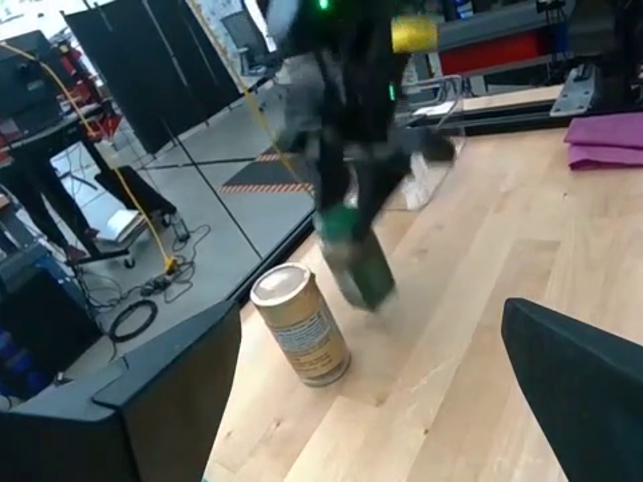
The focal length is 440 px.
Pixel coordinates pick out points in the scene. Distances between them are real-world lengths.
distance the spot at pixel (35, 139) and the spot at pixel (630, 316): approximately 3238 millimetres
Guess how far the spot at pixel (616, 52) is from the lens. approximately 577 millimetres
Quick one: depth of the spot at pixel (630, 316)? approximately 362 millimetres
